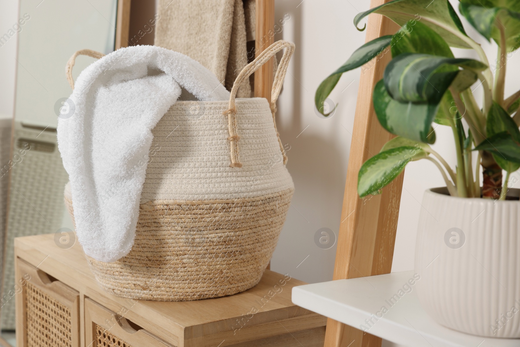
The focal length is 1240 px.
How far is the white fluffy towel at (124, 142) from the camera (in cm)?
173.6
